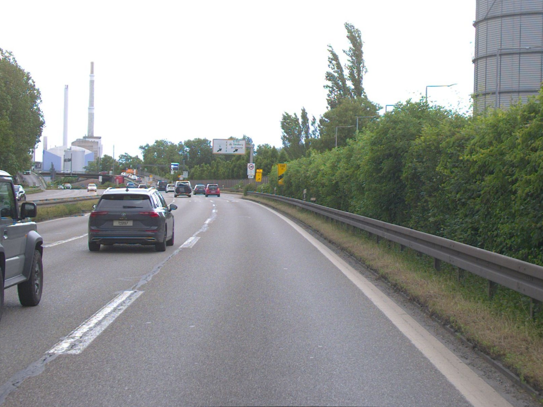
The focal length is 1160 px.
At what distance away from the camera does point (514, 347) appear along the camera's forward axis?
32.8ft

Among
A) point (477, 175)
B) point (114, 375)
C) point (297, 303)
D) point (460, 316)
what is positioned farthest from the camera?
point (477, 175)

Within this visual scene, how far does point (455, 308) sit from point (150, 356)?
4356 mm

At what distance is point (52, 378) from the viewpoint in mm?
9222

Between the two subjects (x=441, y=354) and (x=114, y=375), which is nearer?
(x=114, y=375)

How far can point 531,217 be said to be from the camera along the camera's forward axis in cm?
1377

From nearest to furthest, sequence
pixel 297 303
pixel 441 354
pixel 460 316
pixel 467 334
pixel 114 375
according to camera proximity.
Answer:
pixel 114 375
pixel 441 354
pixel 467 334
pixel 460 316
pixel 297 303

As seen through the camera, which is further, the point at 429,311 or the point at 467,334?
the point at 429,311

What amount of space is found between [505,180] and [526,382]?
617cm

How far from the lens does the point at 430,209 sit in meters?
23.5

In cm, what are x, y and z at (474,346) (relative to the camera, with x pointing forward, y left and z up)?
(1091, -191, -134)

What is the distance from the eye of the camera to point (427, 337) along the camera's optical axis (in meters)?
11.9

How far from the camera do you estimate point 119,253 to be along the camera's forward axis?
25.9m

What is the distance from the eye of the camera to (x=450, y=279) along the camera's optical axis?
1603 cm

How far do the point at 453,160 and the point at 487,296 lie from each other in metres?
6.13

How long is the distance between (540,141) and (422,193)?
1085 centimetres

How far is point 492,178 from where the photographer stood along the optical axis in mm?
16668

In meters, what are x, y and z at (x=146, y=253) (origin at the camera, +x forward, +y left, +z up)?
(26.22, 2.82, -1.12)

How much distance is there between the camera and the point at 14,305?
1328 centimetres

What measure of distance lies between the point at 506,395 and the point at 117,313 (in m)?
6.36

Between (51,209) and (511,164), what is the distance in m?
36.7

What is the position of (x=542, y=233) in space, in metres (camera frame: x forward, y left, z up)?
(12.81, -2.99, -0.33)

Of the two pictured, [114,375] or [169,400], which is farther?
[114,375]
